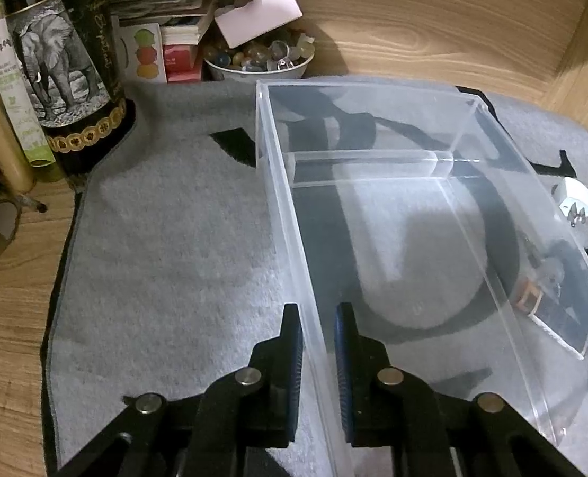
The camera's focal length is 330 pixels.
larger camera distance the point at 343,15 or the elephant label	The point at 343,15
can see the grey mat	Yes
